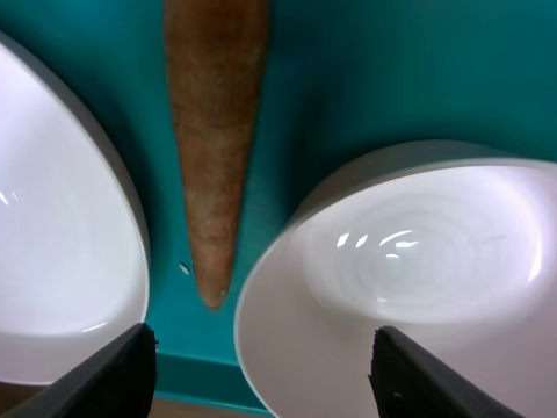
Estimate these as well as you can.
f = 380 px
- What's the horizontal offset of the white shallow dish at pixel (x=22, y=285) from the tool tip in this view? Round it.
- 12 cm left
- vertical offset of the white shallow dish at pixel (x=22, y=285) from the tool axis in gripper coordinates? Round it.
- 4 cm down
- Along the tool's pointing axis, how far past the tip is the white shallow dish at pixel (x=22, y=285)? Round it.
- 8 cm
